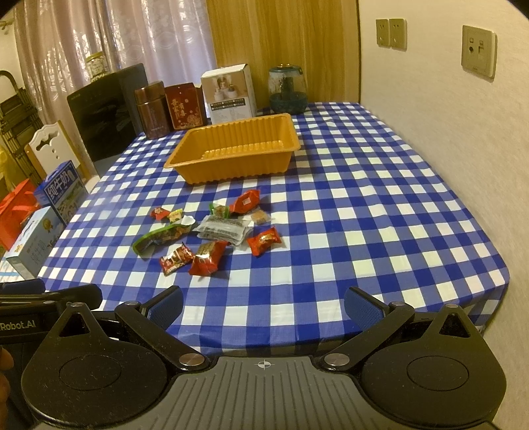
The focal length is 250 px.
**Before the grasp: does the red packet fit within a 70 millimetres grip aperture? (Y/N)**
Y

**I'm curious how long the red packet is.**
52 millimetres

